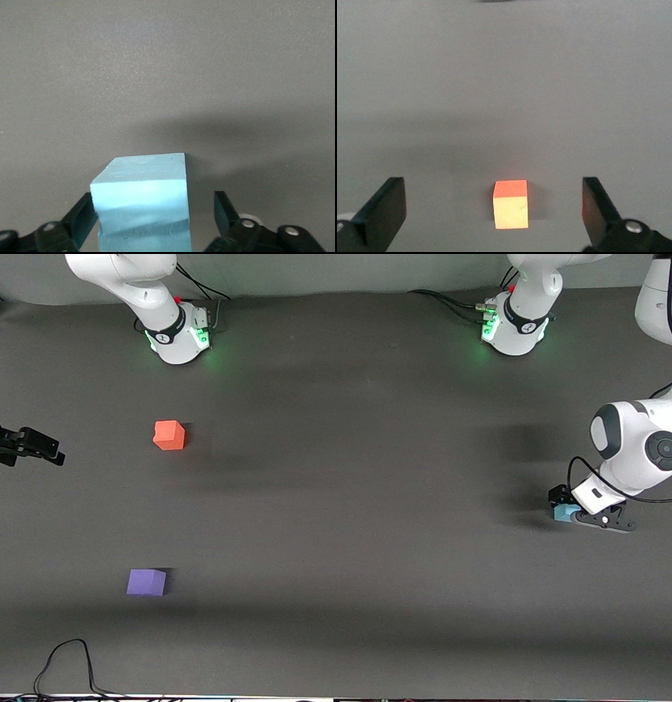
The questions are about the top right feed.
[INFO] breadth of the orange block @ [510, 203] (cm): 6
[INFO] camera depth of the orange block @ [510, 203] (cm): 54
